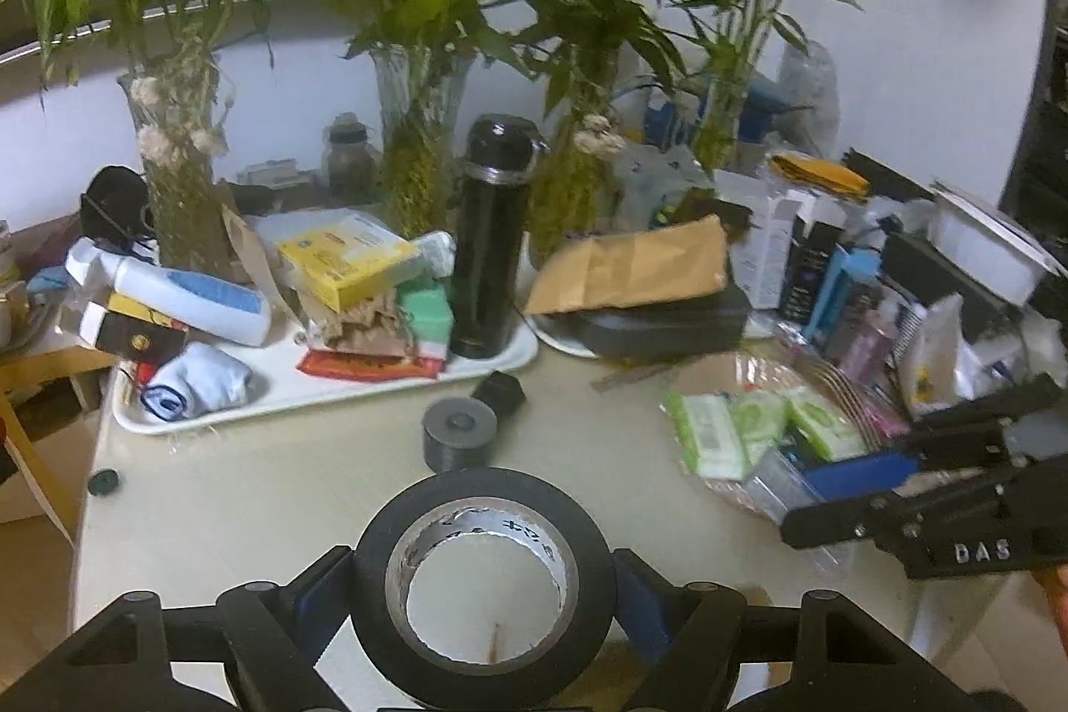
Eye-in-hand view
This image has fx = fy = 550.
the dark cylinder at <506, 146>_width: 2.3in
